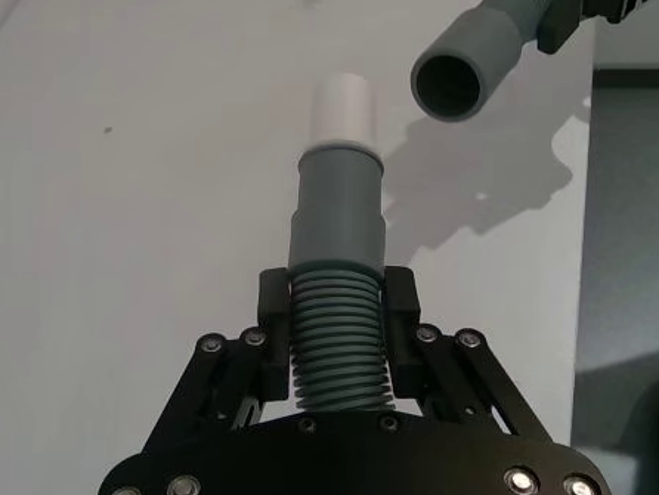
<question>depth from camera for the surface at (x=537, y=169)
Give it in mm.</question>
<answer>About 314 mm</answer>
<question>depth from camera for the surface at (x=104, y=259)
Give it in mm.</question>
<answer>About 335 mm</answer>
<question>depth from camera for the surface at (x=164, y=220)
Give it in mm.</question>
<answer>About 340 mm</answer>
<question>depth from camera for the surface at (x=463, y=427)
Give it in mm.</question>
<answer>About 112 mm</answer>
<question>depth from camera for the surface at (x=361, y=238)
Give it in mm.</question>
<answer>About 155 mm</answer>
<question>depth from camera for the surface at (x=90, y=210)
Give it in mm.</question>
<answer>About 352 mm</answer>
